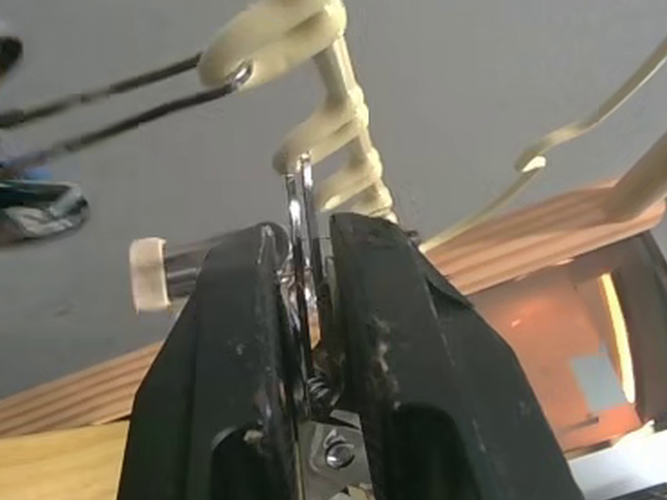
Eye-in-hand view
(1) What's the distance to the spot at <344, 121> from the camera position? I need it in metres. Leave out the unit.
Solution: 0.115
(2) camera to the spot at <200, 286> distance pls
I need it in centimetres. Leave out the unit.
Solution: 8.4
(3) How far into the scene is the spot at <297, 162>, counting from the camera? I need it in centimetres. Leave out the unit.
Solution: 11.7
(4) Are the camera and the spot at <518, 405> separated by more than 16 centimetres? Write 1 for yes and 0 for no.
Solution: 0
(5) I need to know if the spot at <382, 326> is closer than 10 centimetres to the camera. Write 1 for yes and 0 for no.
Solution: 1
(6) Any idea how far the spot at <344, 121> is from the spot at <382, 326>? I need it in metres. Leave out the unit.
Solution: 0.051
